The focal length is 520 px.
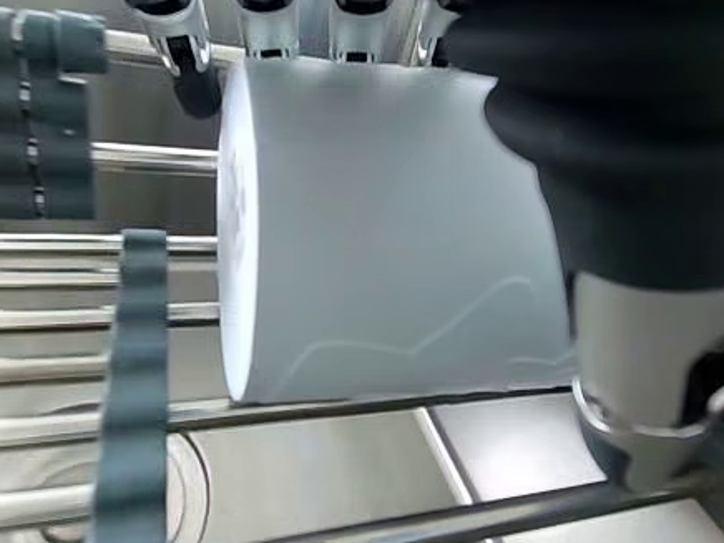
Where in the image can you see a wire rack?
(309, 542)

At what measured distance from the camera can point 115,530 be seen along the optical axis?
0.078 m

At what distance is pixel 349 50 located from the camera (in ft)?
0.501

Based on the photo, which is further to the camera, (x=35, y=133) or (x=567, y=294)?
(x=35, y=133)

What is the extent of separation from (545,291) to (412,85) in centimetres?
5.1

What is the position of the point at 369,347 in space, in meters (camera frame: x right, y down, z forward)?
(0.001, 0.015, 0.100)

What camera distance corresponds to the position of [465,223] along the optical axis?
0.328 ft

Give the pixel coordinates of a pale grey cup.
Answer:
[377, 238]

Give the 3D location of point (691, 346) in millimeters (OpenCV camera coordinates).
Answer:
(45, 10, 71)

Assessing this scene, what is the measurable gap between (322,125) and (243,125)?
0.018 m

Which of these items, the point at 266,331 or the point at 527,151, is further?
the point at 266,331

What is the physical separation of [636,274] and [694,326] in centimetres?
1.2

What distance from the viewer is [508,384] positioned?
120 millimetres

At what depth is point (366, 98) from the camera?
0.102 meters

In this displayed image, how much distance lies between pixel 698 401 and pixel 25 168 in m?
0.158

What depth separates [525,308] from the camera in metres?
0.110

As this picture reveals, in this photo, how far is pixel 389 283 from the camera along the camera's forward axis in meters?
0.096

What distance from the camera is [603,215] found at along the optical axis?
6.1cm

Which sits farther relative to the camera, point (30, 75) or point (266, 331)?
point (30, 75)
